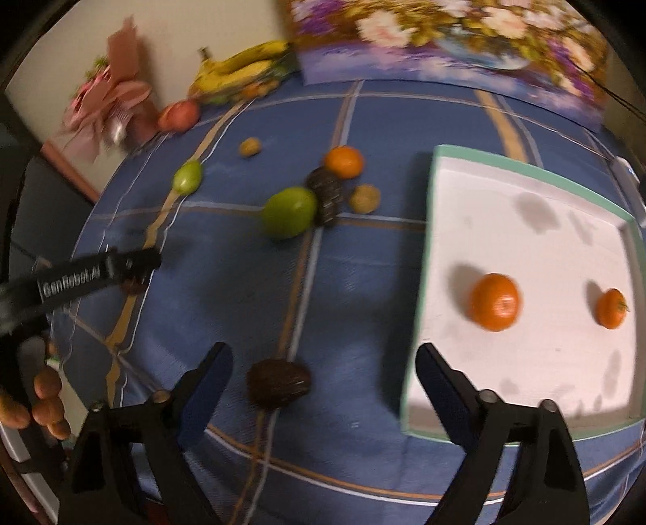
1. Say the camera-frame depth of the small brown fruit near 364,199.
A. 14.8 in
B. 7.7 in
B
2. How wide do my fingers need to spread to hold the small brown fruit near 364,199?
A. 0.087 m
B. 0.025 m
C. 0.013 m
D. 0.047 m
B
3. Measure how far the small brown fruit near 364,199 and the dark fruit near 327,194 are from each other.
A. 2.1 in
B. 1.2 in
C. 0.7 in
B
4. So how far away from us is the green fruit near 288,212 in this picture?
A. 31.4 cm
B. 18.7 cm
B
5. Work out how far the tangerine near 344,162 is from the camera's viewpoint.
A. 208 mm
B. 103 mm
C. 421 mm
A
